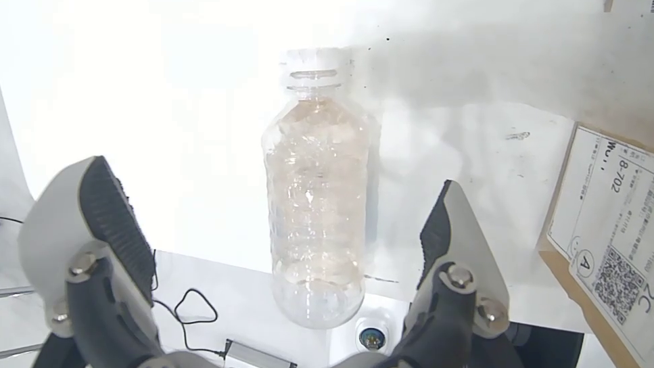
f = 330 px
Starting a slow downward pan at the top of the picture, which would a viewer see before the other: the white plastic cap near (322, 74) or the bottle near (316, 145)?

the white plastic cap

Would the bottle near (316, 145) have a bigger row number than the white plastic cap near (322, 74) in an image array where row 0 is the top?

yes

